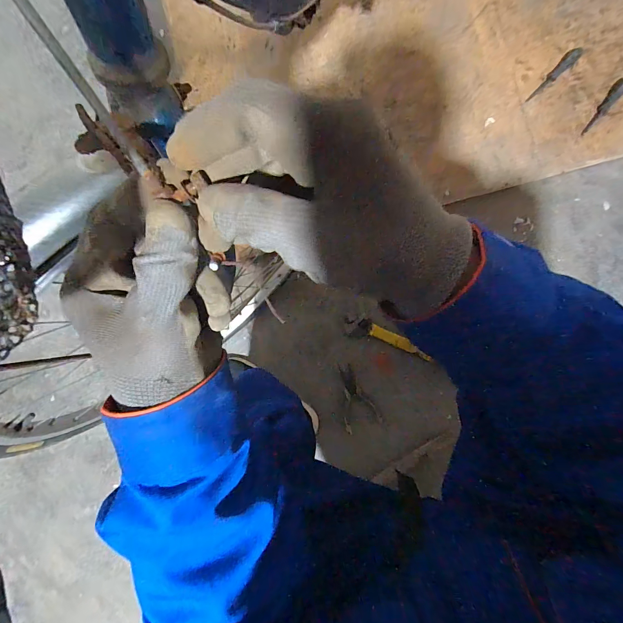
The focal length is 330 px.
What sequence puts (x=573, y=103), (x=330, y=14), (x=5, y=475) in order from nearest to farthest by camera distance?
(x=573, y=103), (x=330, y=14), (x=5, y=475)

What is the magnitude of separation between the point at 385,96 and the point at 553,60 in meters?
0.353

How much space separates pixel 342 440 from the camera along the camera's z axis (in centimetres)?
76.6

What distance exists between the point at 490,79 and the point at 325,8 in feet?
1.347

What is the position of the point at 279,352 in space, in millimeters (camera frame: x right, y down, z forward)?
(-78, 101, 796)

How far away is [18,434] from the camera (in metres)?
0.407

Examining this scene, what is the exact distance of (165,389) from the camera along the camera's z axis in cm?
17.6

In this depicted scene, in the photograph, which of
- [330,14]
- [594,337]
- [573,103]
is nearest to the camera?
[594,337]

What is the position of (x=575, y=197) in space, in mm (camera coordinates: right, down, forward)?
(587, -253, 728)

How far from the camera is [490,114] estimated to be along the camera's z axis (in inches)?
28.62

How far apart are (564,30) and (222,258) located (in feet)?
3.230

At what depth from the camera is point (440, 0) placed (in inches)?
30.22

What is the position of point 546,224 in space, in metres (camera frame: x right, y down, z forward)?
(0.531, -0.197, 0.739)

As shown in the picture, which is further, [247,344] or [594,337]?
[247,344]

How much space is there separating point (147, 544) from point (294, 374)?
23.31 inches

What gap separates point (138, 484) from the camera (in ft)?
0.644

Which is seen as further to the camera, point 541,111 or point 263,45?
point 263,45

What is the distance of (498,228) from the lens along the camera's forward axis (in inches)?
29.72

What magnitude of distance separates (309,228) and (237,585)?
0.247 meters

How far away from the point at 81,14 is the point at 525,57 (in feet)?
2.990

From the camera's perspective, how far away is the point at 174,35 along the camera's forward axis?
81.8 cm

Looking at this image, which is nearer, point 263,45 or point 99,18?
point 99,18

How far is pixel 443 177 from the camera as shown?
2.418ft
